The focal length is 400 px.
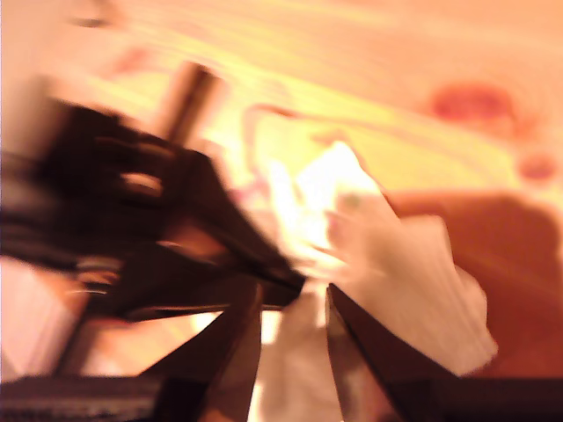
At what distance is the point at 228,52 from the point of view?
0.941 feet

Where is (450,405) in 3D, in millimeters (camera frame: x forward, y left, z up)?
(53, -21, -26)

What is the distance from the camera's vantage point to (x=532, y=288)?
177 mm

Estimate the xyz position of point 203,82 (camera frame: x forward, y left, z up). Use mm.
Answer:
(295, 61, 95)

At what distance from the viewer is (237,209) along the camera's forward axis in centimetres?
17.3

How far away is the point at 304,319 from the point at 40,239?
0.404 ft

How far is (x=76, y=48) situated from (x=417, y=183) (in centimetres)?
35.7

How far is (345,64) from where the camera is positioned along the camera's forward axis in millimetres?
238

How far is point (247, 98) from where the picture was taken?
272 mm

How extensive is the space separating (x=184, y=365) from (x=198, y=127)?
0.233m

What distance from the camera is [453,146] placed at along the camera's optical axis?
0.201 metres

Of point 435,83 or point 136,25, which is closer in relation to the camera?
point 435,83

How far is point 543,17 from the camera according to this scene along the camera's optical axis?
7.36 inches

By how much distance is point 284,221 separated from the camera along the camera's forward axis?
0.240 metres

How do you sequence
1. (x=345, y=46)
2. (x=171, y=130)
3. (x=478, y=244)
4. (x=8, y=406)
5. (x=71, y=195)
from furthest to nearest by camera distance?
1. (x=171, y=130)
2. (x=345, y=46)
3. (x=478, y=244)
4. (x=71, y=195)
5. (x=8, y=406)

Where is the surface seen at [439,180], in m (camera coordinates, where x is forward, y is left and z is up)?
(0.202, -0.077, 0.015)

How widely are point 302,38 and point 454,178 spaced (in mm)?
133

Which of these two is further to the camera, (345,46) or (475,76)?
(345,46)

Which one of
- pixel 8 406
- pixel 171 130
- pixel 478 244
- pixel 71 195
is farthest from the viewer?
pixel 171 130

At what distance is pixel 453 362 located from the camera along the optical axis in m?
0.177

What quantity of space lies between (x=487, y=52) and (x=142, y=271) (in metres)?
0.189

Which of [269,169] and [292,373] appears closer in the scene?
[292,373]

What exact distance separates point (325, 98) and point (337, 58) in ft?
0.082
